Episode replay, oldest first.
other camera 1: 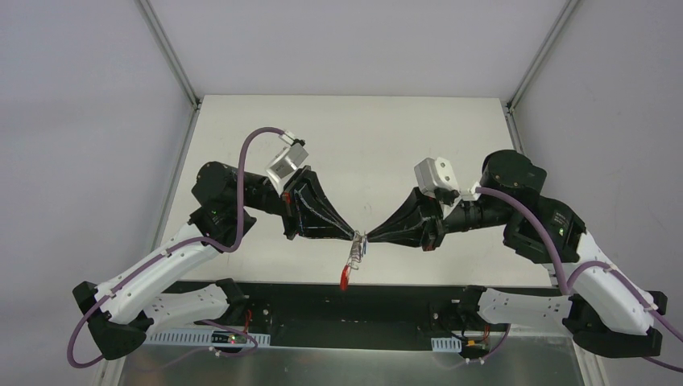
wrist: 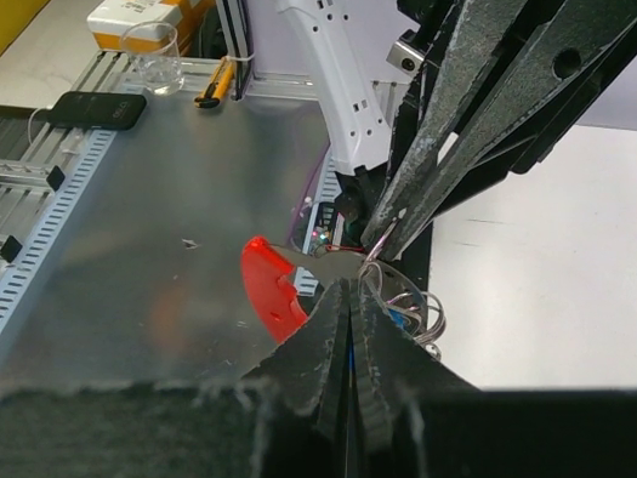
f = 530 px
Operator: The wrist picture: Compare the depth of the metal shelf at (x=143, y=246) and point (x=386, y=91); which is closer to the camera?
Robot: The metal shelf at (x=143, y=246).
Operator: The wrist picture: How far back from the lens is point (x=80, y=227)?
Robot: 73.3 centimeters.
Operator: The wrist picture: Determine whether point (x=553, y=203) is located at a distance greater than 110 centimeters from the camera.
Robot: No.
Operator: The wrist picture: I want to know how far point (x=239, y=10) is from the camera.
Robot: 78.7 centimeters.
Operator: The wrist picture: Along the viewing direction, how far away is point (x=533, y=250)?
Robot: 65.4 centimeters.
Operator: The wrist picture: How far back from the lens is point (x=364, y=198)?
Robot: 61.2 centimeters.
